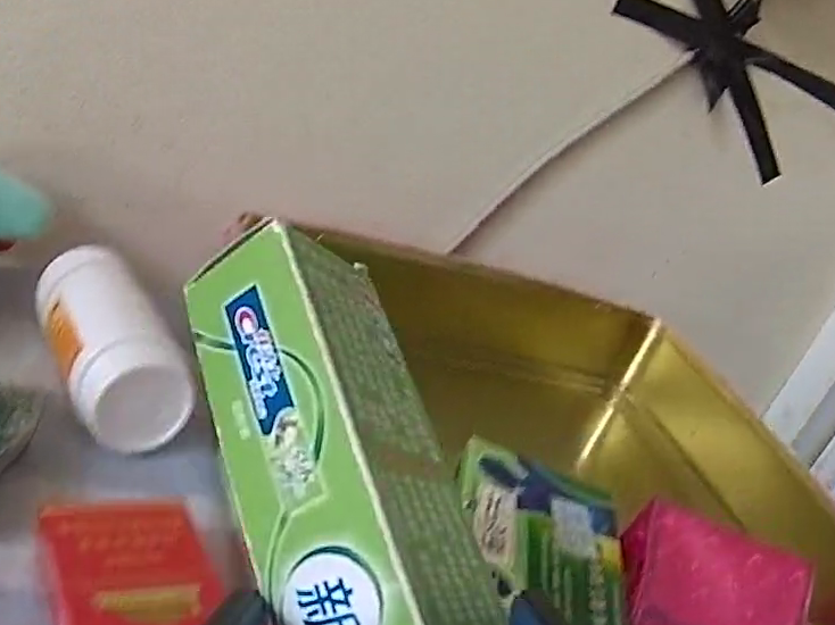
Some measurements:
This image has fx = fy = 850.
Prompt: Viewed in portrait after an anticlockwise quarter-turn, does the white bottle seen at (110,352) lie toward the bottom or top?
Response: bottom

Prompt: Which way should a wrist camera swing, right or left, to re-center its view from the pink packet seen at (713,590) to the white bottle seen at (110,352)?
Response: left

